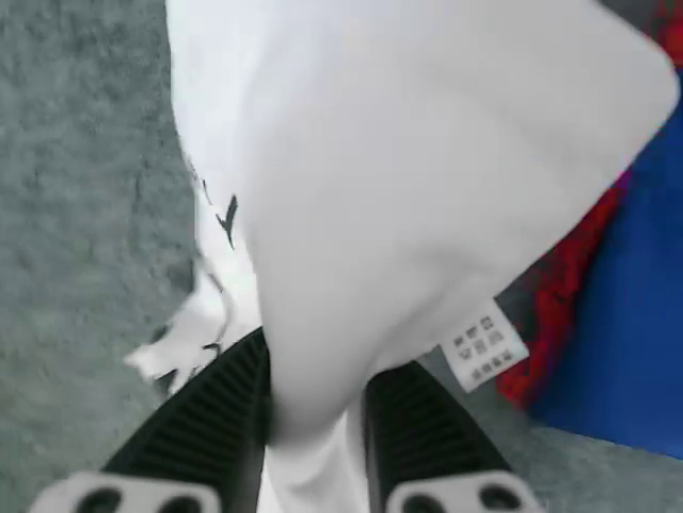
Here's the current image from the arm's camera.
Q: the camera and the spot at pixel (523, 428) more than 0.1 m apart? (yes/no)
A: yes
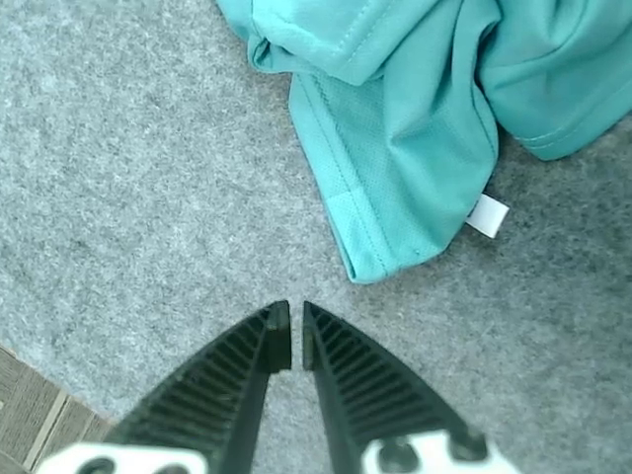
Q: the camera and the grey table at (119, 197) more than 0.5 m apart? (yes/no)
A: no
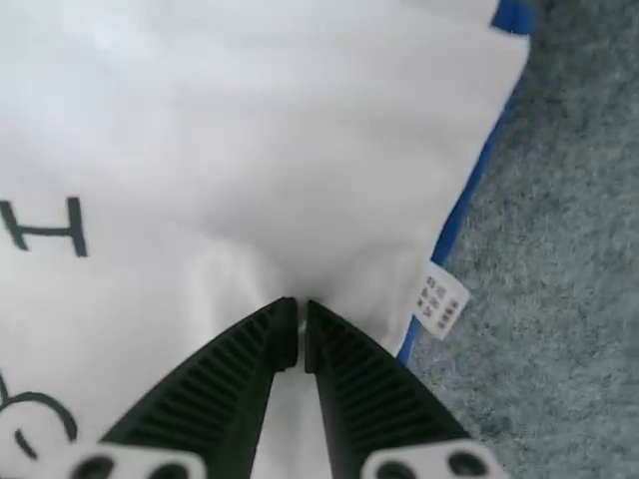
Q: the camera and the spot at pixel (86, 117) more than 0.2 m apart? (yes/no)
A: no
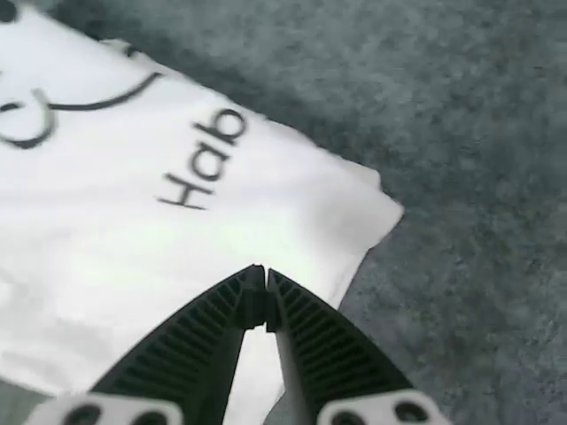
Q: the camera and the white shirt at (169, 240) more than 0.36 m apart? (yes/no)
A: no
